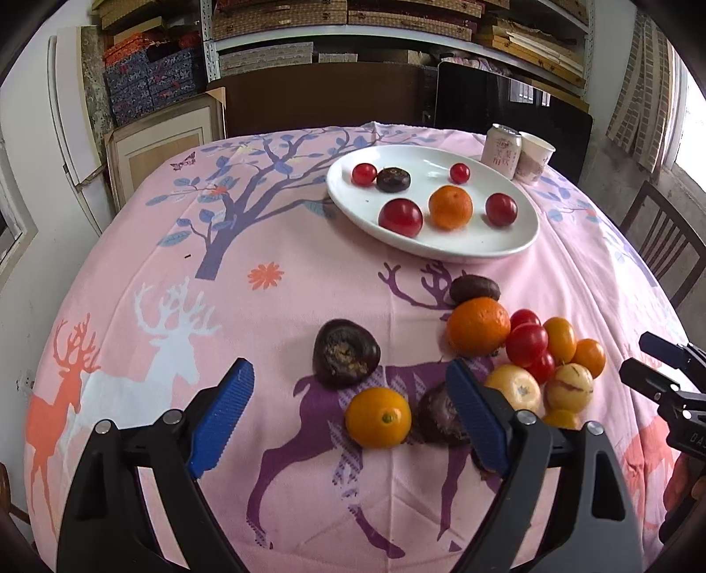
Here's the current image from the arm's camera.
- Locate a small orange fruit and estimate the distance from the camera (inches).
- (378, 418), 4.9in
